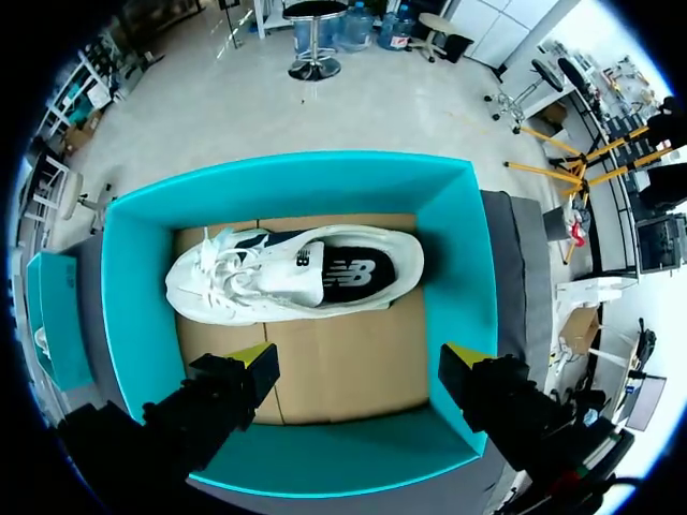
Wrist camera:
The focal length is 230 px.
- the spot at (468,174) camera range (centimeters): 17.2
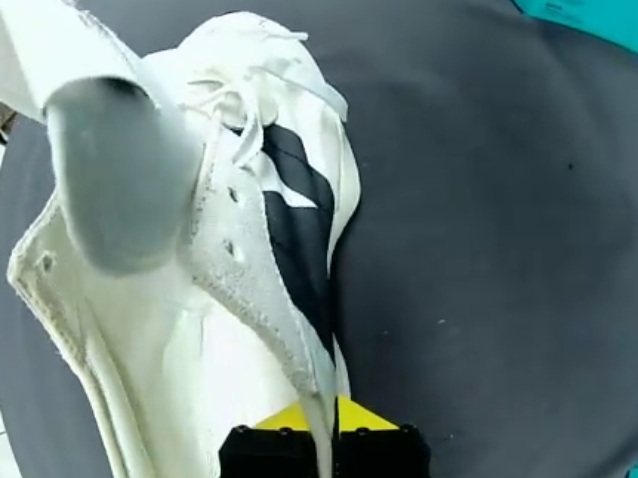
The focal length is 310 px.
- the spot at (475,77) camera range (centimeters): 17.5
